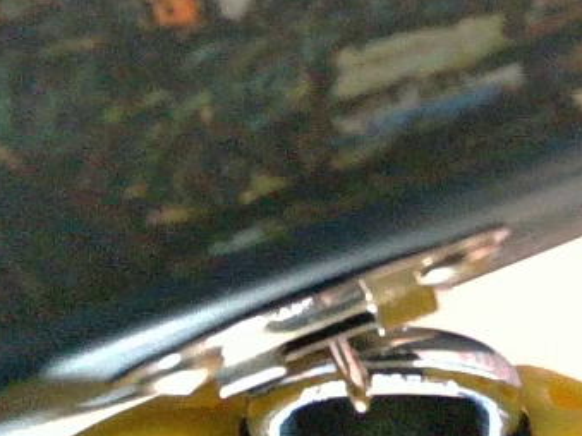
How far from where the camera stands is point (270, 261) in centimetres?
5.5

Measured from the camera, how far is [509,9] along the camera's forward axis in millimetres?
56

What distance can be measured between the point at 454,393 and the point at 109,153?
4.5cm

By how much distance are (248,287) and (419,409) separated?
33 millimetres

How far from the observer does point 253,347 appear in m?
0.07

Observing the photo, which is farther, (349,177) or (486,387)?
(486,387)

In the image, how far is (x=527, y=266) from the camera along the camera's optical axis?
0.43 metres

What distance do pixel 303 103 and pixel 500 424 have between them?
0.04 meters

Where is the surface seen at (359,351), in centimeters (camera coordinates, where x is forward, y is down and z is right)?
(7.5, 1.4, 0.8)

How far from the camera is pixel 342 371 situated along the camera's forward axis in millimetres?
73

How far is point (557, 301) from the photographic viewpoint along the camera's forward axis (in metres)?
0.49

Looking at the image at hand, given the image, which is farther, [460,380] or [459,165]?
[460,380]

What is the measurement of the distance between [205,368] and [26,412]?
0.63 inches

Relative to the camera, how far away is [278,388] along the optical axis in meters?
0.08

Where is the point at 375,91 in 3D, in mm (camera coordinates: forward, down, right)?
(55, -10, 7)

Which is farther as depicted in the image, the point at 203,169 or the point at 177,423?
the point at 177,423

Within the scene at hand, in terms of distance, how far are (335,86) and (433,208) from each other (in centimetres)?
1.3

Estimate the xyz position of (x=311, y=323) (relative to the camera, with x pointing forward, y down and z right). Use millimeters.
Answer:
(68, 10, 2)

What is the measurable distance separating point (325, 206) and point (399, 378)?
29 millimetres

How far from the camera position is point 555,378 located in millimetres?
83

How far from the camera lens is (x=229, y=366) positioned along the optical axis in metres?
0.07
